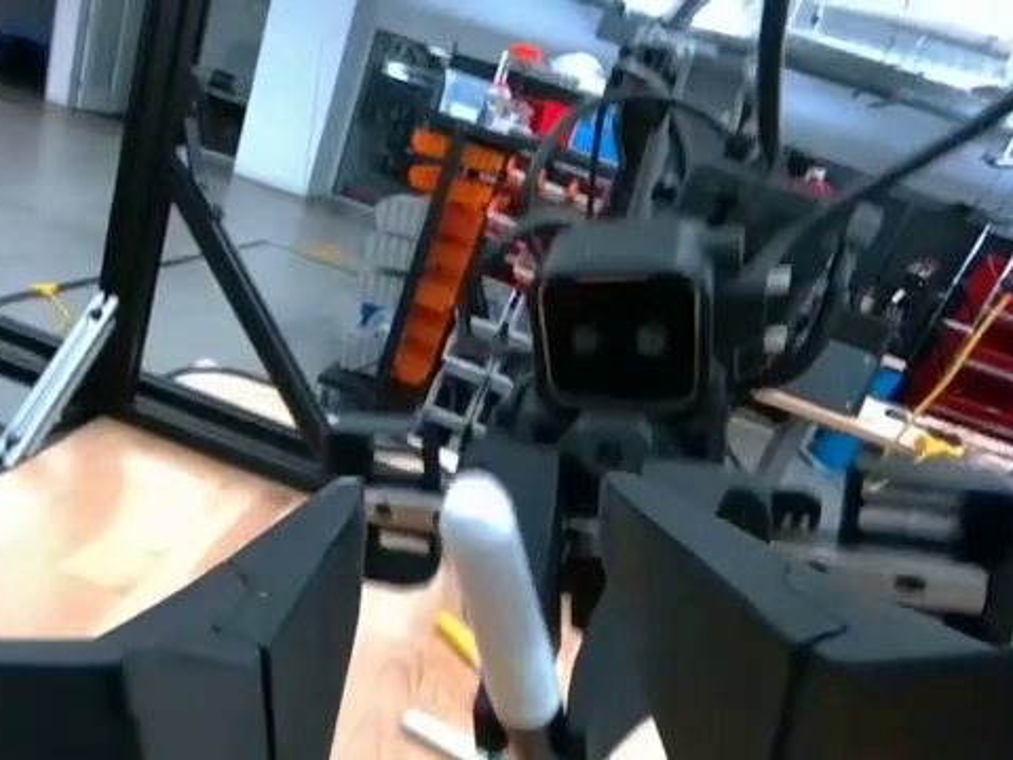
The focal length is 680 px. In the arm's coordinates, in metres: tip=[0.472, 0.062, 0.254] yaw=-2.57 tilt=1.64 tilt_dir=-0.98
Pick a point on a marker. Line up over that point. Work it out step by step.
Marker: at (480, 528)
Spot straight below the gripper: (475, 502)
Error right in the picture ≈ 0.001 m
Error up in the picture ≈ -0.006 m
Picture right, in the arm's axes = (cos(yaw), sin(yaw)) = (cos(-2.57), sin(-2.57)) = (-0.841, -0.541)
Picture up, in the arm's axes = (-sin(yaw), cos(yaw)) = (0.541, -0.841)
Move = error right × picture right + error up × picture up = 0.001 × (-0.841, -0.541) + (-0.006) × (0.541, -0.841) = (-0.004, 0.005) m
Target = tip + move = (0.472, 0.062) + (-0.004, 0.005) = (0.468, 0.067) m
Length of the move = √((-0.004)² + 0.005²) = 0.006 m
Lined up before the move (within 0.02 m)? 0.006 < 0.02, so yes
